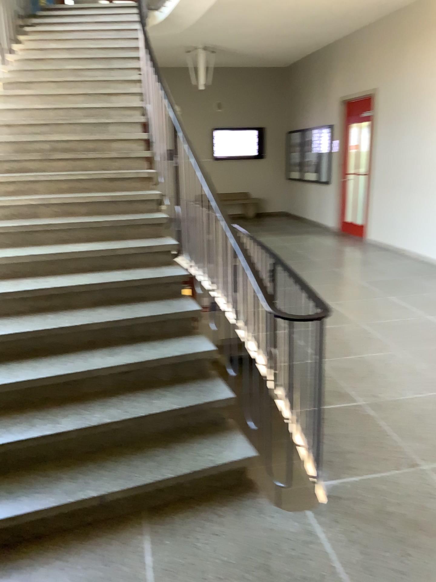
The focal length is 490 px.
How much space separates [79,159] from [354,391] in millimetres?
2995

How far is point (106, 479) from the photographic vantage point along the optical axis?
7.15 feet

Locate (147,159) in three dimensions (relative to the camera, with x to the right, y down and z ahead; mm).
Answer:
(-604, -1089, 4215)

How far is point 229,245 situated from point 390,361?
69.9 inches

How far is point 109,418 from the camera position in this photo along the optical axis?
94.0 inches

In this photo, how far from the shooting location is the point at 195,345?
288 centimetres

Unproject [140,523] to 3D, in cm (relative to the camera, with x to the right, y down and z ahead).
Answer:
(-33, 104, 211)

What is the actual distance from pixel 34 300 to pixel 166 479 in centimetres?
145

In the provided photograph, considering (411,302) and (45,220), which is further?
(411,302)

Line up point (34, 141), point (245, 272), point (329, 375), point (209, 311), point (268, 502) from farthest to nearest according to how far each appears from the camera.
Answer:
point (34, 141) → point (329, 375) → point (209, 311) → point (245, 272) → point (268, 502)

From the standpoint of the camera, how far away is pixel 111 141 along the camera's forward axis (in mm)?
4449

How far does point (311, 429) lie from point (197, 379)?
73 centimetres

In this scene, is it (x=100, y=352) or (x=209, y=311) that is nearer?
(x=100, y=352)

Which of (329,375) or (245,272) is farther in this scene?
(329,375)

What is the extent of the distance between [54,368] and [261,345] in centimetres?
117

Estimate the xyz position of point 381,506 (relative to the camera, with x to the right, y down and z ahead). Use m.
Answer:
(0.73, 0.99, 2.16)

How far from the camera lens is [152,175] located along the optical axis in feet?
13.2

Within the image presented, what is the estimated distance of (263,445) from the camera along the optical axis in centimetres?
234

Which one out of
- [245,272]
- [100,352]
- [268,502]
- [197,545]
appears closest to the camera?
[197,545]

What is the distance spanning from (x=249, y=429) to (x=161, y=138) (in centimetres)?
242

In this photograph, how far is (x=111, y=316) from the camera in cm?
299

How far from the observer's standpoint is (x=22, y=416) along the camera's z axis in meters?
2.44

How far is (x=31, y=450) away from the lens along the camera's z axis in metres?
2.29
